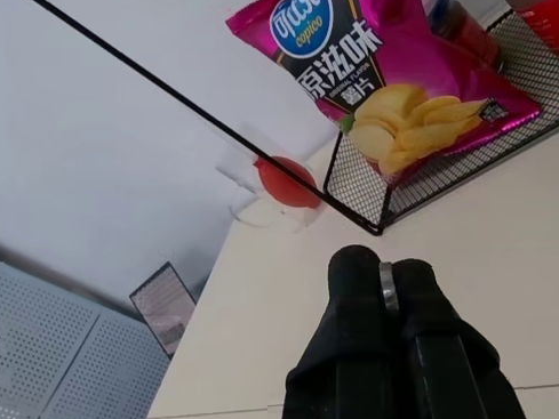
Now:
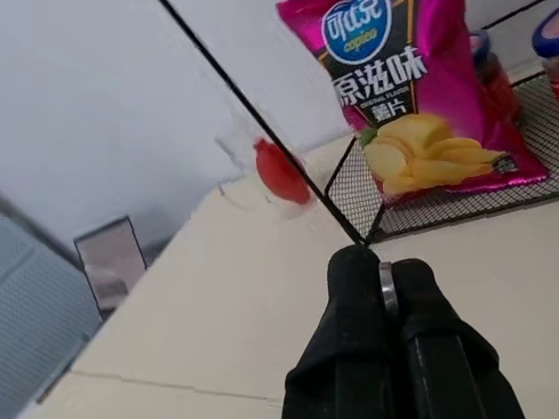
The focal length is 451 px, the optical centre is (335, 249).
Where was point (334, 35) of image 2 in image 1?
[284, 34]
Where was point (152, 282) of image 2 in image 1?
[201, 318]
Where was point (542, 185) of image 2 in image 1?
[536, 121]
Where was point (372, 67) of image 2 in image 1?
[328, 54]
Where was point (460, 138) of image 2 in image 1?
[436, 98]
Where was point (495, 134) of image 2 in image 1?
[472, 83]
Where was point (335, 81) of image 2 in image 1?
[299, 79]
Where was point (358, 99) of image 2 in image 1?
[326, 90]
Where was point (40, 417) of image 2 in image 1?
out of view
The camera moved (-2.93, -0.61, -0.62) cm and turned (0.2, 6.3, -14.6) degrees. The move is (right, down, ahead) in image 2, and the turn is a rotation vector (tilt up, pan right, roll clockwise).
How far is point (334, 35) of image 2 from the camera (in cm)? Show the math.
In image 1: (284, 34)
Lens distortion: small
Without the rotation = (284, 34) rotated by (-0.2, -6.3, 14.6) degrees = (290, 21)
Disparity in x = 290 - 334 = -44 px
Pixels from centre = 290 - 335 = -45 px
Depth = (focal length · move right - pixels from centre · move ahead) / disparity = (451 · (-2.93) - (-45) · (-0.62)) / (-44) = (-1321.43 - 27.9) / (-44) = -1349.33 / (-44) = 30.7 cm
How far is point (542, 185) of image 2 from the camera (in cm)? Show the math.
In image 1: (536, 121)
Lens distortion: small
Without the rotation = (536, 121) rotated by (-0.2, -6.3, 14.6) degrees = (503, 175)
Disparity in x = 503 - 542 = -39 px
Pixels from centre = 503 - 335 = 168 px
Depth = (focal length · move right - pixels from centre · move ahead) / disparity = (451 · (-2.93) - 168 · (-0.62)) / (-39) = (-1321.43 - (-104.16)) / (-39) = -1217.27 / (-39) = 31.2 cm
